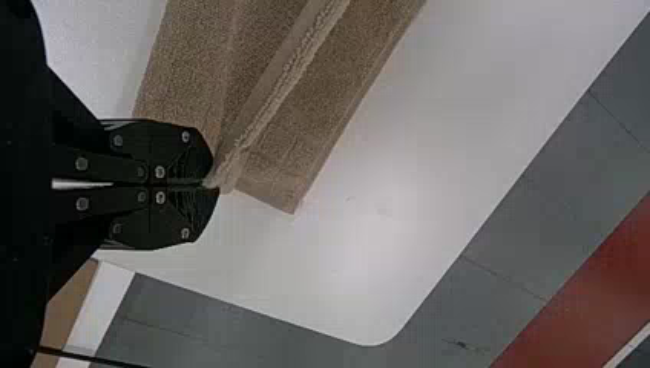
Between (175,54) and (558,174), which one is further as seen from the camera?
(558,174)

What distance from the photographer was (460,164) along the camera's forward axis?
341 mm

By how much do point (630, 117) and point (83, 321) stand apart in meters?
2.23

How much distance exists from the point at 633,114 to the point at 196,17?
1.80m

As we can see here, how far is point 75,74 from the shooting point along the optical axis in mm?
244

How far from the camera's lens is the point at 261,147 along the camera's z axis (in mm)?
289

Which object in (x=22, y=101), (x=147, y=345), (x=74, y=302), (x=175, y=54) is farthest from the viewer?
(x=147, y=345)

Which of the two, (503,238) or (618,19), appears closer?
(618,19)

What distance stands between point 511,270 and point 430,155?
1.53 metres

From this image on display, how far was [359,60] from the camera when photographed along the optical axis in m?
0.28

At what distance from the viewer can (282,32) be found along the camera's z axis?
256mm

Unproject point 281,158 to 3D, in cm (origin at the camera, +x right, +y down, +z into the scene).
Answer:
(-4.3, -2.1, 29.6)

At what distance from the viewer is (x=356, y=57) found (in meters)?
0.28

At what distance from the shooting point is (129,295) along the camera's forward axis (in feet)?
4.05

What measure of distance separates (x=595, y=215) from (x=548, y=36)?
1.67 m

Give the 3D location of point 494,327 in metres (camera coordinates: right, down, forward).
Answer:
(0.854, 0.752, 1.716)

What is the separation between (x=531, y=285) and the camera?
1.66m

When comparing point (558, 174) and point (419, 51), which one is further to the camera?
point (558, 174)

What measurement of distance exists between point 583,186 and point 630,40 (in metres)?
0.60

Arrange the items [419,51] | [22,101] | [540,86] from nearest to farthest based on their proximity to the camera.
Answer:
[22,101]
[419,51]
[540,86]

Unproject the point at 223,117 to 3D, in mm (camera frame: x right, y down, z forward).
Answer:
(-88, -54, 273)

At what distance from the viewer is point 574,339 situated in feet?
6.28

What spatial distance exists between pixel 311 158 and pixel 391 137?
0.08m
